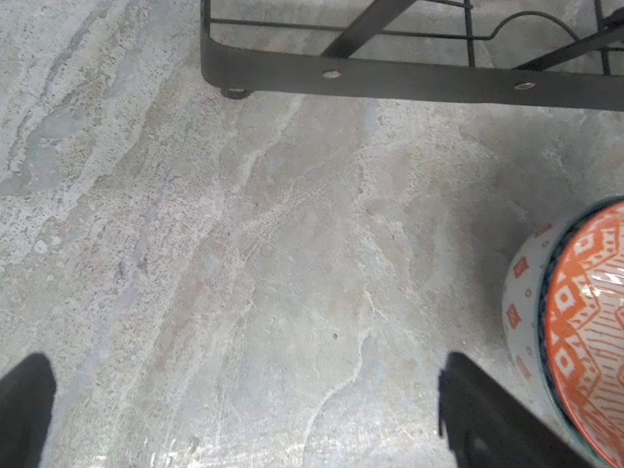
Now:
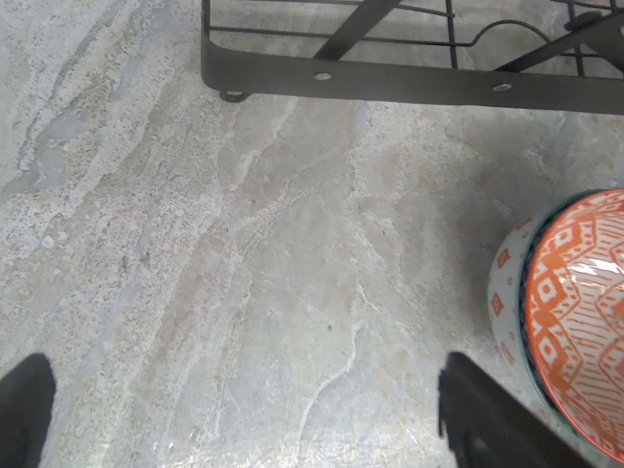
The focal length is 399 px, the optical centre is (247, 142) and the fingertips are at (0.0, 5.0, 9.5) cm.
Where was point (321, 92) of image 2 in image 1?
[329, 90]
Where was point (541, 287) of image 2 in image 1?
[558, 295]
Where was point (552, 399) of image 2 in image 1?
[571, 417]
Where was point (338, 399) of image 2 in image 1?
[343, 409]
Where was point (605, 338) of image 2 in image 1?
out of view
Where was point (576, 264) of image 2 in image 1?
[596, 272]
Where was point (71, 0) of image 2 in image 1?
out of view
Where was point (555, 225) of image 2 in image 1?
[578, 233]
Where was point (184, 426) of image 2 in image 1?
[183, 437]
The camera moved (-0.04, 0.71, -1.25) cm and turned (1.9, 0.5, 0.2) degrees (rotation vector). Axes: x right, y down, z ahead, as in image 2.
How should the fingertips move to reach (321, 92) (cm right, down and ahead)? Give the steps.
In image 1: (329, 90)
Lens distortion: small, but non-square pixels can throw off triangulation
Depth ~ 21.5 cm
Right of the camera ~ 3.9 cm
Down from the camera ~ -2.5 cm
Offset = (right, down, depth) - fingertips = (3.9, -2.5, 21.5) - (0.0, 5.0, 9.5) = (3.9, -7.5, 12.0) cm
Is that point where the fingertips would close? no
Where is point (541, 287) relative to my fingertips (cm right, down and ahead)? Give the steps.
In image 1: (558, 295)
Lens distortion: small
Corrected for the turn = (558, 295) rotated by (-1.9, -0.5, -0.2) degrees = (557, 308)
Parallax in y = 308 - 287 = 21 px
Pixels from centre = 308 - 142 = 166 px
Depth = (focal length * move down - pixels from centre * move ahead) / parallax = (399 * 0.71 - 166 * (-1.25)) / 21 = (283.29 - (-207.5)) / 21 = 490.79 / 21 = 23.4 cm
Right of the camera ~ 17.2 cm
Down from the camera ~ 7.9 cm
Offset = (right, down, depth) - fingertips = (17.2, 7.9, 23.4) - (0.0, 5.0, 9.5) = (17.2, 2.9, 13.9) cm
Is that point where the fingertips would close? no
